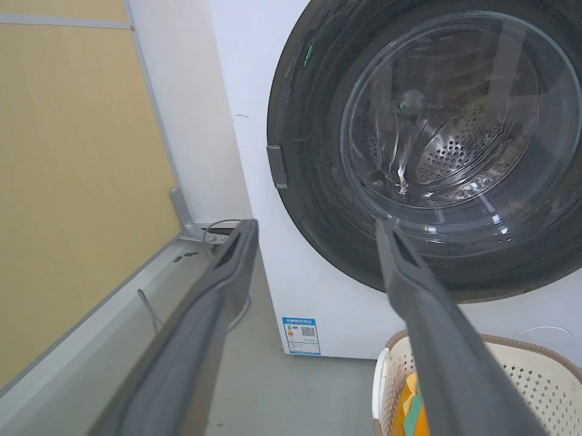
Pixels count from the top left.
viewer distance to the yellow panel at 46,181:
73 cm.
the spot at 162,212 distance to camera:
109 cm.
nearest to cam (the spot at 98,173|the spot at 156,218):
The spot at 98,173.
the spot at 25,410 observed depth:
70 cm.
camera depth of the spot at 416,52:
35 cm.
